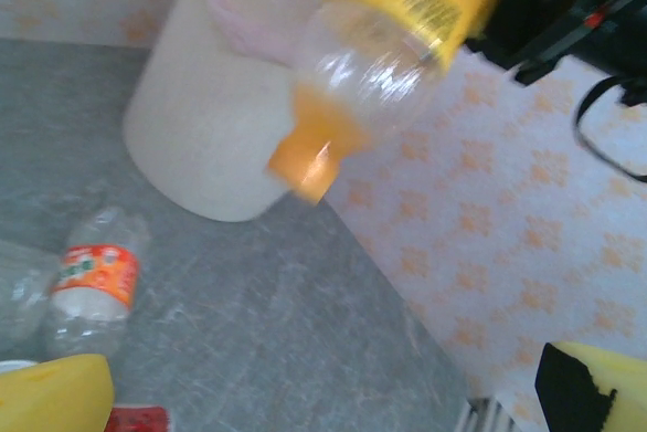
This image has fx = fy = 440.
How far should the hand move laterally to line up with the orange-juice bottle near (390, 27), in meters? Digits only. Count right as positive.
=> 0.025
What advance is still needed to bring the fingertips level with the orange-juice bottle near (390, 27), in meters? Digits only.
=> 0.109
